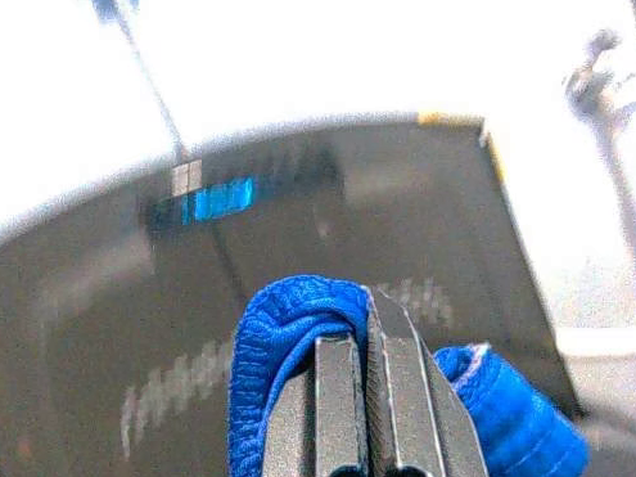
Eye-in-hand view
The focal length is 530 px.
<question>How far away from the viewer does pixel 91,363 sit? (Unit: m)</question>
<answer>I'd estimate 0.355 meters.</answer>
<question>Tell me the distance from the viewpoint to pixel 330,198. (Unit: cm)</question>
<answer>It's 41.3 centimeters away.</answer>
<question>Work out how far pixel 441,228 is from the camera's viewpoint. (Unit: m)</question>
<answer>Pixel 441,228 sits about 0.440 meters away.</answer>
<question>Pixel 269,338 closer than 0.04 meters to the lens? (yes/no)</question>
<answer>No.</answer>
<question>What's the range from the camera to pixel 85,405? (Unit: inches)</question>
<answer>Depth: 13.9 inches.</answer>
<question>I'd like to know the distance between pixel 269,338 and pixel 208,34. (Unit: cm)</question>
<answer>Straight line: 50.0 centimeters.</answer>
